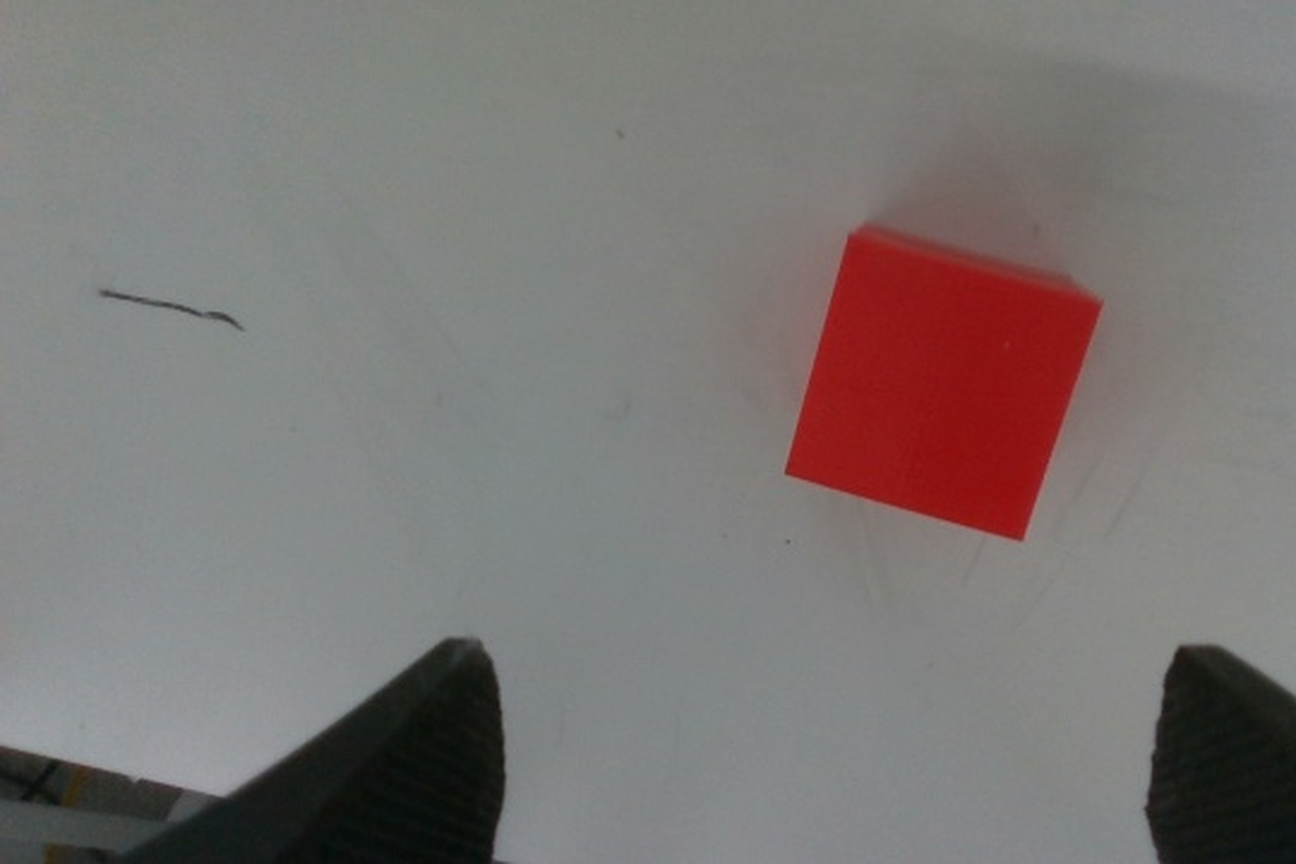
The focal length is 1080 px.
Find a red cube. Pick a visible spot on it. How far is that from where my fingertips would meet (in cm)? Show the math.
Where the fingertips would meet: at (828, 718), depth ≈ 11.9 cm
Red cube: at (956, 334), depth ≈ 20.3 cm
Forward = object depth − fingertip depth = 20.3 − 11.9 = 8.4 cm
Right of the fingertips ≈ 2.9 cm
Down from the fingertips ≈ -4.9 cm
Straight-line distance = √(forward² + right² + down²) = √(8.4² + 2.9² + (-4.9)²) = 10.1 cm
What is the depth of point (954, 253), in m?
0.25
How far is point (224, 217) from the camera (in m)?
0.27
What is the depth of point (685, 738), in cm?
29.2
